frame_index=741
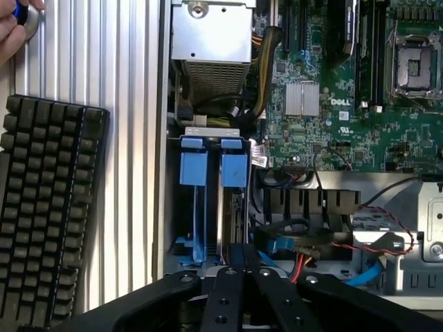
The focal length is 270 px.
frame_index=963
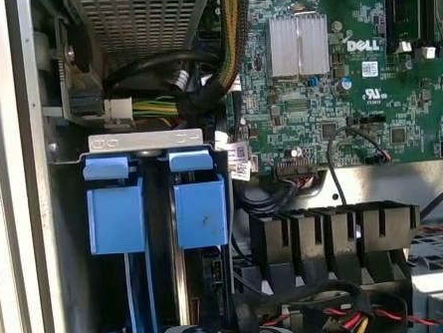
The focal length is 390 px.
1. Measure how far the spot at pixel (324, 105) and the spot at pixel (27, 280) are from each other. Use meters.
0.274 meters
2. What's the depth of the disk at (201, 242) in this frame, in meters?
0.159 meters
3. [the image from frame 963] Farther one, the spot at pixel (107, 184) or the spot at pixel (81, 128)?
The spot at pixel (81, 128)
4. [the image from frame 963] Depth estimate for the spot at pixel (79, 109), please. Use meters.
0.162 meters
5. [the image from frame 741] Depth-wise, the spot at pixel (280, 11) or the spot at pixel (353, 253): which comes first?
The spot at pixel (353, 253)
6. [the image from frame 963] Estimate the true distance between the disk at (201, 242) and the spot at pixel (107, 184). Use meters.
0.044 meters
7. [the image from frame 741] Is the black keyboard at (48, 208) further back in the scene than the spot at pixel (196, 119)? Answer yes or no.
Yes
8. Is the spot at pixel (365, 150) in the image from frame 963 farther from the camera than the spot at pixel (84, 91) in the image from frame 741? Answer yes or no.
No
